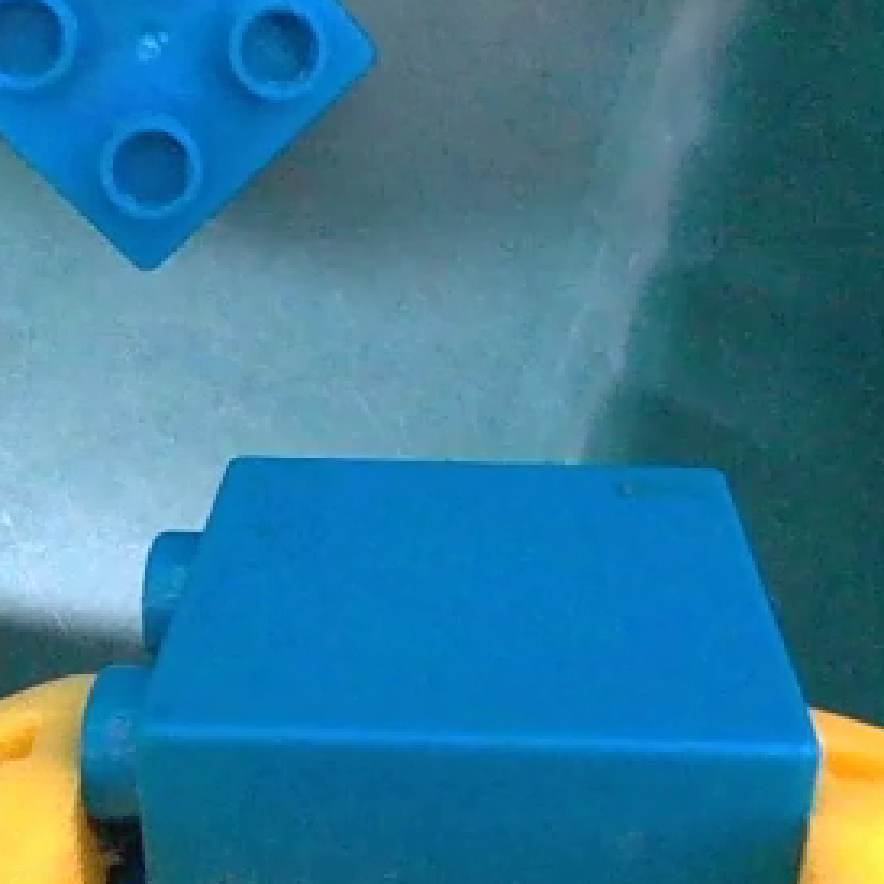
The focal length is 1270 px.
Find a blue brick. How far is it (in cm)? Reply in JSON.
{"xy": [459, 756], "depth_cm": 6.8}
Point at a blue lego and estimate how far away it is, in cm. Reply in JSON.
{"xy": [143, 37], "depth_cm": 11.7}
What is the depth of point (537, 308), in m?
0.156
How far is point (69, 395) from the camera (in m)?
0.143
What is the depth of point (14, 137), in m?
0.116
